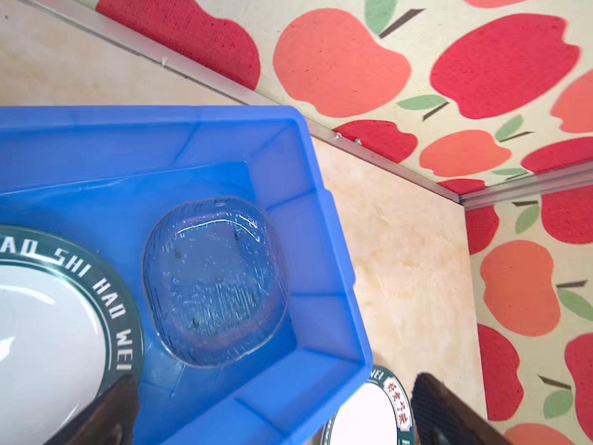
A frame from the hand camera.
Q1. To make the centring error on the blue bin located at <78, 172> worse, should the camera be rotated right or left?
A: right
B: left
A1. A

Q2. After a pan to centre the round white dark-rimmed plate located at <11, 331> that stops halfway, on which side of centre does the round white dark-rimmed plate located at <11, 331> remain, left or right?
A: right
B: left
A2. B

